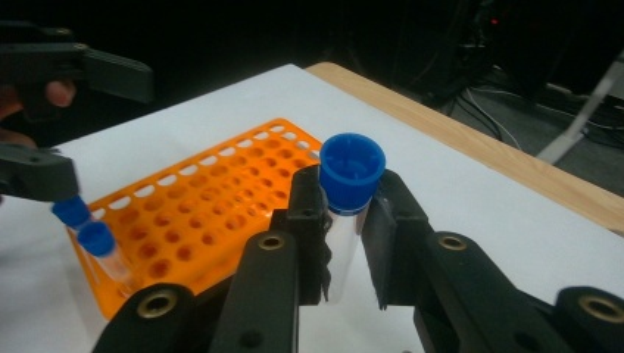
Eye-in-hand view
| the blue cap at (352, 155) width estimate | 13 millimetres. |
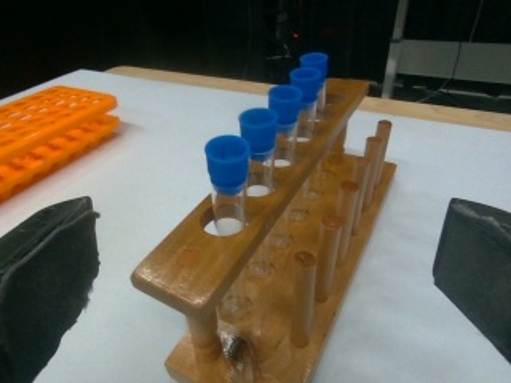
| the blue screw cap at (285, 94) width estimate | 14 millimetres. |
